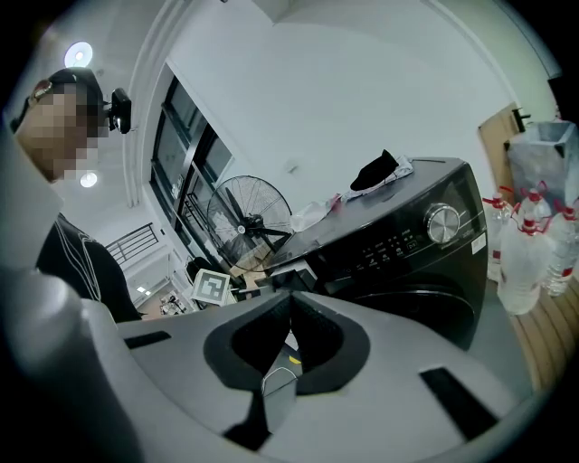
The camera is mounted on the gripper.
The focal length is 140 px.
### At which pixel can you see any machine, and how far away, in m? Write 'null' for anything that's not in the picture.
(406,254), 0.20 meters

